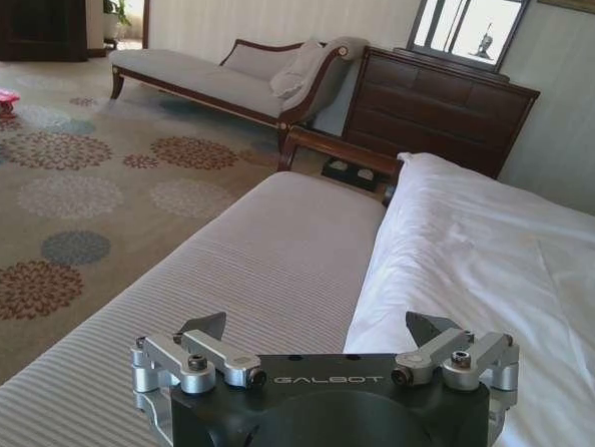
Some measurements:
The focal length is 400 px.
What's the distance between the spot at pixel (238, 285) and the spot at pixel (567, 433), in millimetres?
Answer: Straight line: 613 millimetres.
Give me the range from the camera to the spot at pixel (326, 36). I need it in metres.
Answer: Somewhere near 3.200 metres.
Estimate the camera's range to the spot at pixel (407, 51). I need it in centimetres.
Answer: Estimated at 286.9 centimetres.
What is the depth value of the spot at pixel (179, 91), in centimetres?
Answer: The depth is 300.0 centimetres.
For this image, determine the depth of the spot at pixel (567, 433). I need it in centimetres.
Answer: That's 48.4 centimetres.
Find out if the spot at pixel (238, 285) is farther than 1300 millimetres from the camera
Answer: No
